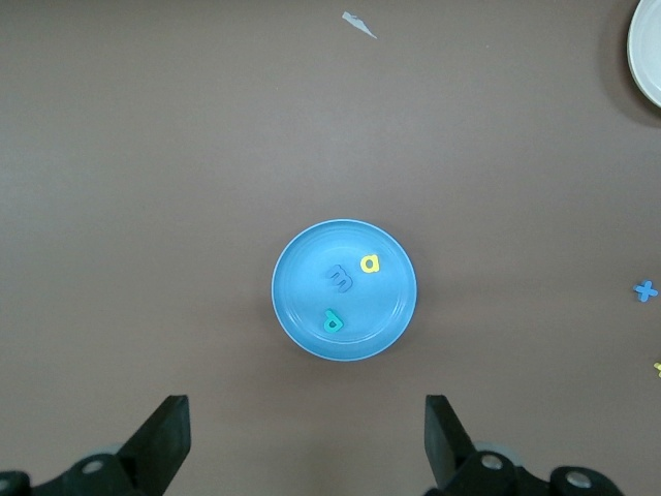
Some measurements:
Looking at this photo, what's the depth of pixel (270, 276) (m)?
0.575 meters.
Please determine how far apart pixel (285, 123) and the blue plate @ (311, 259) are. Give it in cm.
19.1 centimeters.
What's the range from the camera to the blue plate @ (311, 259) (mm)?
562 millimeters.
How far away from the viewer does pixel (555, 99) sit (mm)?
528 millimeters.
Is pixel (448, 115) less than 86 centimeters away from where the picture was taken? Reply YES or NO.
YES.
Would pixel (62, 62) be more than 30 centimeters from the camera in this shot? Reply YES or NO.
YES.
